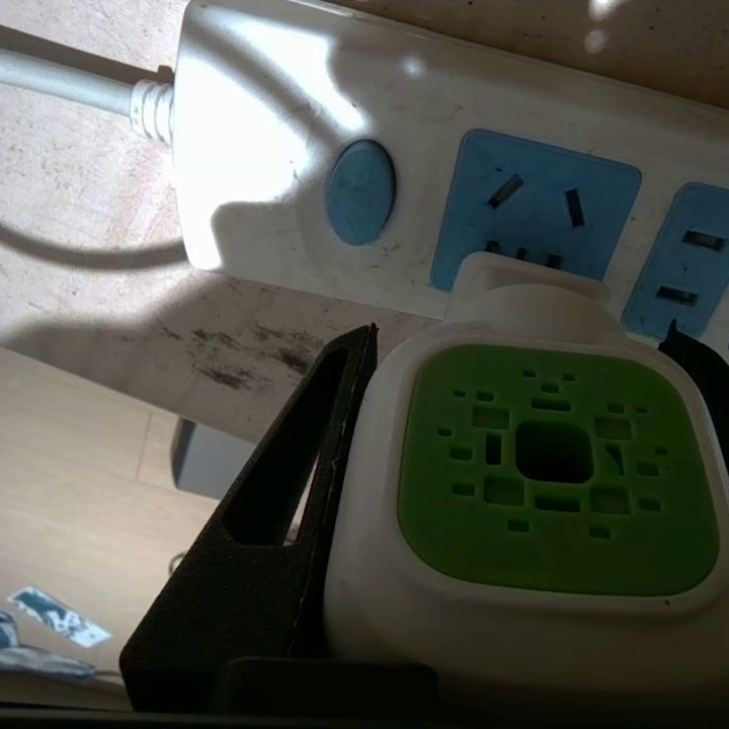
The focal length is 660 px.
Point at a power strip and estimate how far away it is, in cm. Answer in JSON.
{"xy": [419, 112], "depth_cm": 11.9}
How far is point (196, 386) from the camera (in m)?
0.192
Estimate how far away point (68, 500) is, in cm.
122.7
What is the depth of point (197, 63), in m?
0.116
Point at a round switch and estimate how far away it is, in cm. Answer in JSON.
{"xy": [358, 192], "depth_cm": 12.7}
